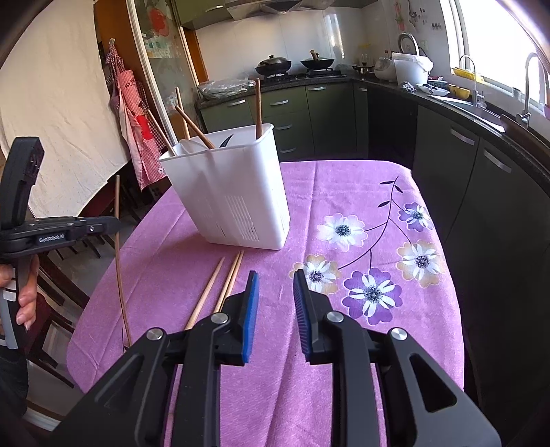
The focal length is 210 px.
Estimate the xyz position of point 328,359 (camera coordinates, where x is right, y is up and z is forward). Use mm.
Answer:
(21, -50, 67)

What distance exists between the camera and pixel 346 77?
1.33 meters

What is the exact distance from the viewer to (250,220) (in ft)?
0.85

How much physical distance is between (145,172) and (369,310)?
1.35 metres

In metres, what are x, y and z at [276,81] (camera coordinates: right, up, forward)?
(0.031, 1.244, 1.499)

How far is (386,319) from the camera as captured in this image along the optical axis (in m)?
0.19

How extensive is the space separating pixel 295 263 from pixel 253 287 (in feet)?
0.56

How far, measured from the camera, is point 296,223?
12.78 inches

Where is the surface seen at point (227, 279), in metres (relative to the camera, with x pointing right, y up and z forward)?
(-0.062, -0.070, 0.272)

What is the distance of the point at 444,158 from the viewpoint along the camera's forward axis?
24.57 inches

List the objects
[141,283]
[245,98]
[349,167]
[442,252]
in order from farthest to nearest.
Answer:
[245,98]
[349,167]
[141,283]
[442,252]

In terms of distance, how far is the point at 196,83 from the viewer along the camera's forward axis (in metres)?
1.48

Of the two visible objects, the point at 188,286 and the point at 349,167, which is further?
the point at 349,167

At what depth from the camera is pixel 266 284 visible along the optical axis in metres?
0.26

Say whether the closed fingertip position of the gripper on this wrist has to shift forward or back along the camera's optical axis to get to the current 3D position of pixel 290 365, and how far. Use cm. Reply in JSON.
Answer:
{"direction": "forward", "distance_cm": 4.9}

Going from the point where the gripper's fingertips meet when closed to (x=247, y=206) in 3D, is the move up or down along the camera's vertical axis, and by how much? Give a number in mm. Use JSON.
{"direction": "up", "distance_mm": 60}

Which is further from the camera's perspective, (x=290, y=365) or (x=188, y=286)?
(x=188, y=286)

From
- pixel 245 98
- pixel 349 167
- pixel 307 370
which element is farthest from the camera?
pixel 245 98

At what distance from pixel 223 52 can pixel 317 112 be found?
1.17 m

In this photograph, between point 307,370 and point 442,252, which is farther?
point 442,252

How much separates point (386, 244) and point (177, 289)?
0.987 feet

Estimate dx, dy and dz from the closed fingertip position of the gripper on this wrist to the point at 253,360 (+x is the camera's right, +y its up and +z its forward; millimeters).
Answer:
(-22, -103, 59)

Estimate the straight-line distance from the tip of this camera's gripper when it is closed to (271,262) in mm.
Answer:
152

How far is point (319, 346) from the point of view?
0.07m

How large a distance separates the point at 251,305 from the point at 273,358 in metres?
0.14

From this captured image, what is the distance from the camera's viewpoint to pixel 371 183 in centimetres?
36.1

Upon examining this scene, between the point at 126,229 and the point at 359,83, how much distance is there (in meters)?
2.50
